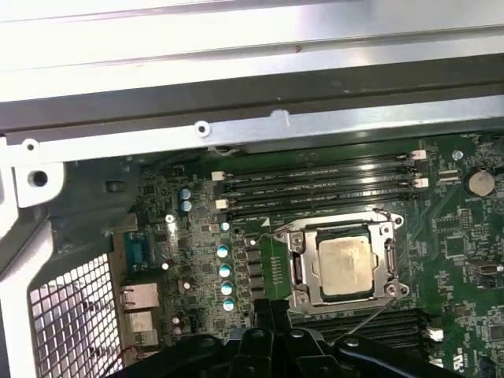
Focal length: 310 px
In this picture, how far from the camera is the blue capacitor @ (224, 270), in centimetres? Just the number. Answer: 23.4
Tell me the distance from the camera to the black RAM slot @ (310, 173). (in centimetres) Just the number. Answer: 24.0
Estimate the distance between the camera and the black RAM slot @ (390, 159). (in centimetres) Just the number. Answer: 24.0
